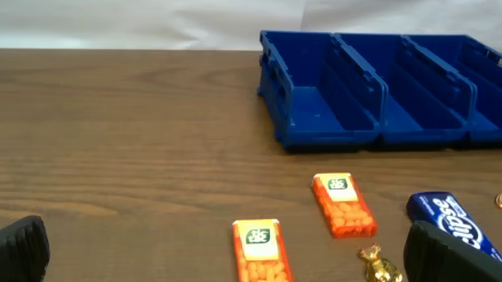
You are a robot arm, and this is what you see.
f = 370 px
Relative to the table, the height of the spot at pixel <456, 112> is 1.8 inches.
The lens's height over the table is 9.9 inches.
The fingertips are 6.7 inches off the table.
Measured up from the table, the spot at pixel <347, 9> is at 3.0 inches.
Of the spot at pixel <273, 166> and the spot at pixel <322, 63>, the spot at pixel <273, 166> is lower.
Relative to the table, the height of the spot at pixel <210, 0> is 3.3 inches.
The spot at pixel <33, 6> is 2.7 inches above the table.
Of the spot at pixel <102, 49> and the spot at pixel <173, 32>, the spot at pixel <173, 32> is higher.
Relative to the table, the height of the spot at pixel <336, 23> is 2.0 inches.
